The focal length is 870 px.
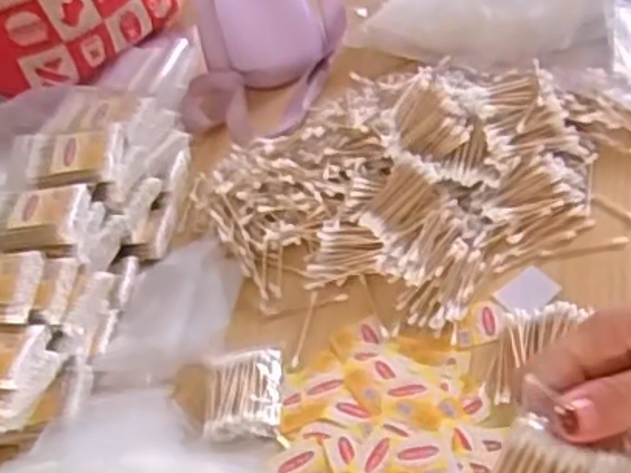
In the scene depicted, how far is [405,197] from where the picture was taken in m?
0.73

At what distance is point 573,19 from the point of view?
80.9 centimetres

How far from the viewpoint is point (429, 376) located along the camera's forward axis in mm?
643

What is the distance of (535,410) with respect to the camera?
32.1cm

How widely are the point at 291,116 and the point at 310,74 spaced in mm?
65

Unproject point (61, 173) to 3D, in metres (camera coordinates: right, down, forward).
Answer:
(-0.200, -0.050, 0.776)

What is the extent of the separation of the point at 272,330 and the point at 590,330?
43.5 cm

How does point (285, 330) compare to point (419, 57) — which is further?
point (419, 57)

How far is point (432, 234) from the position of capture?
717 mm

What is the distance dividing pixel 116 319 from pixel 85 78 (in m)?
0.36

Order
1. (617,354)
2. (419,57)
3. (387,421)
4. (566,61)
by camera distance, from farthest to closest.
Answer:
(419,57) → (566,61) → (387,421) → (617,354)

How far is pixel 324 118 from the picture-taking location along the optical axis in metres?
0.83

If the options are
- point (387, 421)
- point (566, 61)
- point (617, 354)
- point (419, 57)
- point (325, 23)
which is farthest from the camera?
point (325, 23)

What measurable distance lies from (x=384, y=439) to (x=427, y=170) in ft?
0.77

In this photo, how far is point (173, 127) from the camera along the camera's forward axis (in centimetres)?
87.4

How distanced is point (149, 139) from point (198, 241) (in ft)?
0.33

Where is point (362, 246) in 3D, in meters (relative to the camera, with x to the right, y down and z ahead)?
(0.041, 0.009, 0.741)

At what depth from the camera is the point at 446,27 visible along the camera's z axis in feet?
2.79

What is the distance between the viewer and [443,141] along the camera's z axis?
0.74 m

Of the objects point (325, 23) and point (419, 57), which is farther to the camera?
point (325, 23)

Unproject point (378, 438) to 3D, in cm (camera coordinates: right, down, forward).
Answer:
(4.5, 14.3, 61.7)

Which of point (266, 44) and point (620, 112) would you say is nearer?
point (620, 112)

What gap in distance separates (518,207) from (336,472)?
0.852 ft
